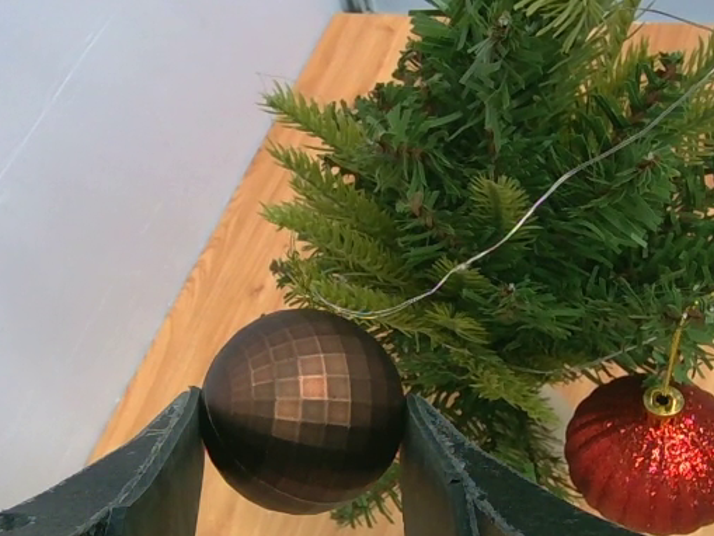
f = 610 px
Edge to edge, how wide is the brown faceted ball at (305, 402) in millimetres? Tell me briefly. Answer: Looks like 43mm.
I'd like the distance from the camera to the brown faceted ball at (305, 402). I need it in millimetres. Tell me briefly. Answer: Roughly 125mm.
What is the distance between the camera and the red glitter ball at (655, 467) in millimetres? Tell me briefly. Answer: 196mm, roughly.
